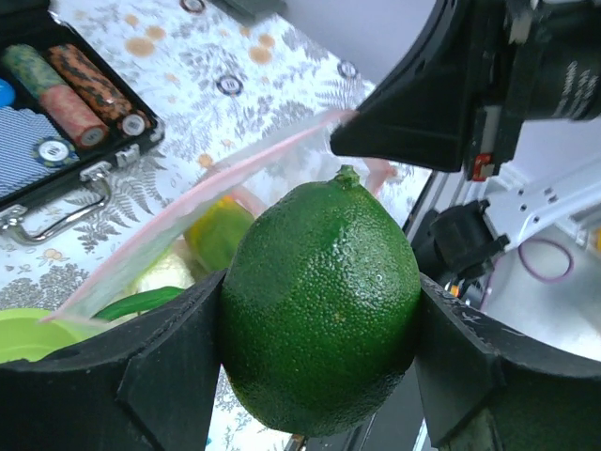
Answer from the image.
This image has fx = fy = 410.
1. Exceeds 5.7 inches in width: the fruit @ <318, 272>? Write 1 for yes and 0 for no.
0
